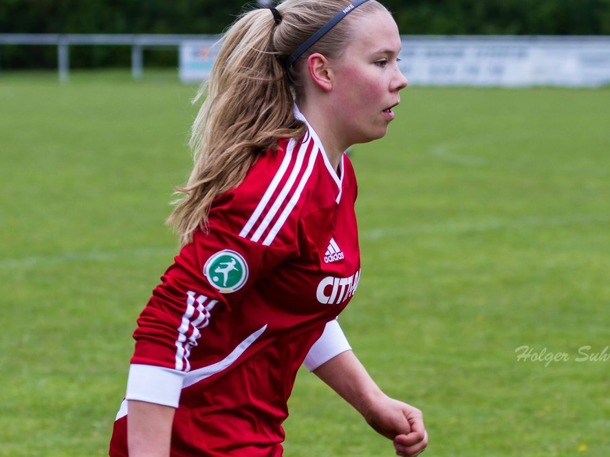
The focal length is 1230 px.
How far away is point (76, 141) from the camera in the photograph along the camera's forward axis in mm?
17942

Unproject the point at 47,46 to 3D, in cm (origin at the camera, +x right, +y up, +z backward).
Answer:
(-984, 698, -4742)

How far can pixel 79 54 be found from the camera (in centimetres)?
4720

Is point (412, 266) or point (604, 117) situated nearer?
point (412, 266)

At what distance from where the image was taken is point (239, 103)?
2490 mm

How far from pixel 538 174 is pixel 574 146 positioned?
3.46 meters

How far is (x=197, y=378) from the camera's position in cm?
240

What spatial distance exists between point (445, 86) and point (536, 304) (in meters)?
26.2

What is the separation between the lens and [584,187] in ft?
42.5

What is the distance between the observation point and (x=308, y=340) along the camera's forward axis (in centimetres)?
264

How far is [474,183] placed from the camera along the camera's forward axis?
13378 mm

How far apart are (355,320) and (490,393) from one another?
1535mm

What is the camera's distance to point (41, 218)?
10697 millimetres

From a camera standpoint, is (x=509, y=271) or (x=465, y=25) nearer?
(x=509, y=271)

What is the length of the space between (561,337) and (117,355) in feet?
7.65

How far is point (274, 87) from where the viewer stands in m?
2.49

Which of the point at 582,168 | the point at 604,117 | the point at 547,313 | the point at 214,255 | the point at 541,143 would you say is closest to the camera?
the point at 214,255

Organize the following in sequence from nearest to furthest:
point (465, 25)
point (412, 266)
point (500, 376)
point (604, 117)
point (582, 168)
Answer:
point (500, 376) < point (412, 266) < point (582, 168) < point (604, 117) < point (465, 25)

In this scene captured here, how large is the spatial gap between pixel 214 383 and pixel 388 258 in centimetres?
653

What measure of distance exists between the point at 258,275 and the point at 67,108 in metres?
23.7

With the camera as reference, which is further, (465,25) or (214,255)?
(465,25)

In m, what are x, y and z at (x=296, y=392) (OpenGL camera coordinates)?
(-0.04, -0.75, -5.71)

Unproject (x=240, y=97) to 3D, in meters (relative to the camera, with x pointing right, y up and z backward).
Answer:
(-0.13, 0.27, -2.50)
